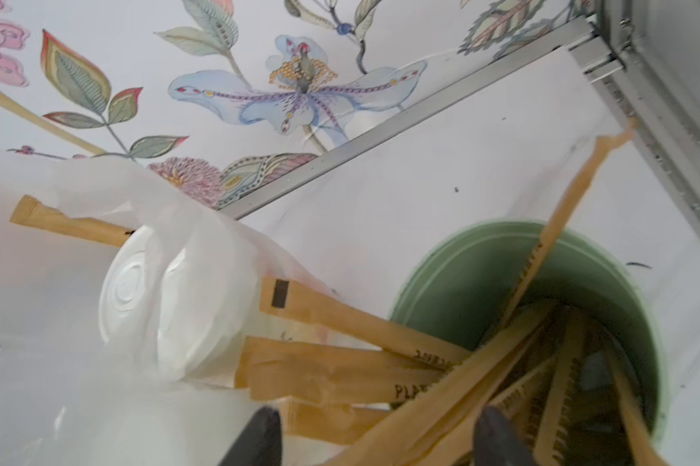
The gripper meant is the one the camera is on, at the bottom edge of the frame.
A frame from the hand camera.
The side of the gripper that the printed brown stick at (288, 298) is on is the left.
The approach-axis offset between the TCP and the printed brown stick at (288, 298) is 6.8 cm.
With respect to the gripper tips, the lateral displacement of the mint-green cup at (457, 287) is 4.1 cm to the right.
Looking down the gripper's axis, the fingertips are behind the mint-green cup at (457, 287) by 12.0 cm.
